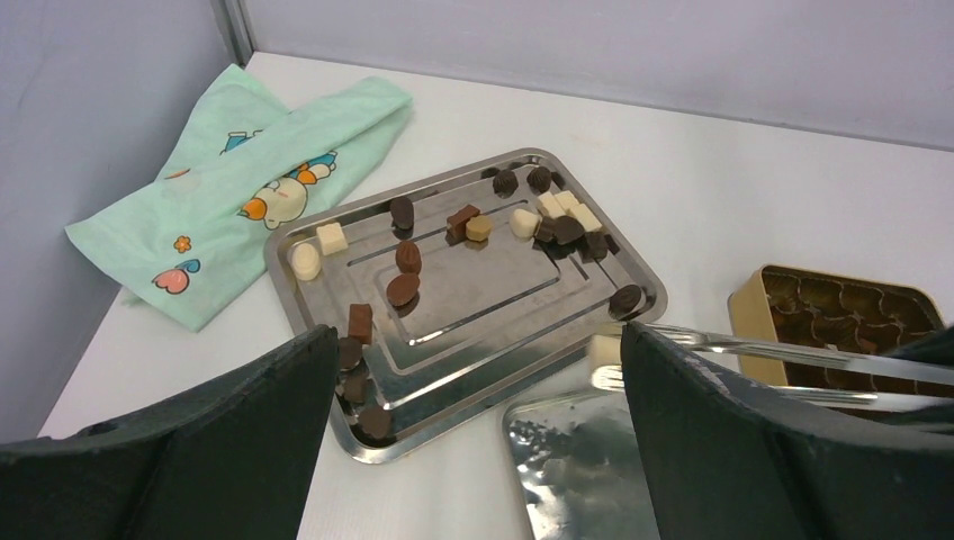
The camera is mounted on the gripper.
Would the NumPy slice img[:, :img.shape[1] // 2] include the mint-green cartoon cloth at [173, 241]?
yes
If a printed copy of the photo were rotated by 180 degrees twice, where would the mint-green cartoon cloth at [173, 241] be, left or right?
left
